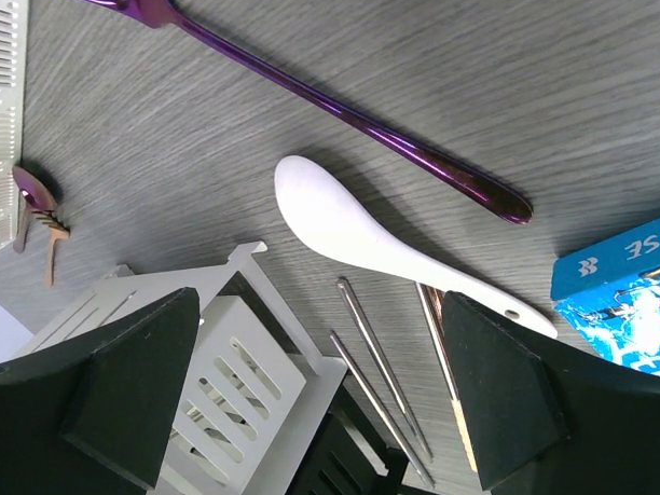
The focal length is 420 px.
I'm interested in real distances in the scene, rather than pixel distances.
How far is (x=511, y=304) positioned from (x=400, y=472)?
0.209m

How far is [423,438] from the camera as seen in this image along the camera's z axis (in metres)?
0.297

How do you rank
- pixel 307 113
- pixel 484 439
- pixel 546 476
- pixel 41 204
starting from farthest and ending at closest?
pixel 41 204 → pixel 307 113 → pixel 484 439 → pixel 546 476

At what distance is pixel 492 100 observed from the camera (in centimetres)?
13.0

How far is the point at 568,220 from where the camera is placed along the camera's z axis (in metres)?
0.144

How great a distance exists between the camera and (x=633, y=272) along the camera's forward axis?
12.2 cm

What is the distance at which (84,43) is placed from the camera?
19.6 cm

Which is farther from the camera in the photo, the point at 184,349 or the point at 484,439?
the point at 184,349

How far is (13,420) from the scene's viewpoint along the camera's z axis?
6.1 cm

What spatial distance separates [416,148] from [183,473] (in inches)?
6.96

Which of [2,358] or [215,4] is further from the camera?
[2,358]

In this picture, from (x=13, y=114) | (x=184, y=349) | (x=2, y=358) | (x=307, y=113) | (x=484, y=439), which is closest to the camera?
(x=484, y=439)

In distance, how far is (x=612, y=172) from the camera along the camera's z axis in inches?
5.02

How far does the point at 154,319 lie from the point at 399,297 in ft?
0.423

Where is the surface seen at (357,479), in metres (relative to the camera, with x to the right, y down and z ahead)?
(0.019, 0.161, 0.293)

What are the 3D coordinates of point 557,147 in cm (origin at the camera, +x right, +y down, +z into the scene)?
(7.0, -3.1, 13.0)

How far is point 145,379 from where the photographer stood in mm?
105

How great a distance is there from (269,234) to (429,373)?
121mm

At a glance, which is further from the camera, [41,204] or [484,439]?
[41,204]

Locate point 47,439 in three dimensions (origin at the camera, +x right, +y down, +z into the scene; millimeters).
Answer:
(-47, 32, 69)

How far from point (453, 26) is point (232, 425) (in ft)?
0.663

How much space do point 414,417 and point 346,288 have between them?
0.122m

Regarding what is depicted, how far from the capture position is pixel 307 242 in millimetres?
188
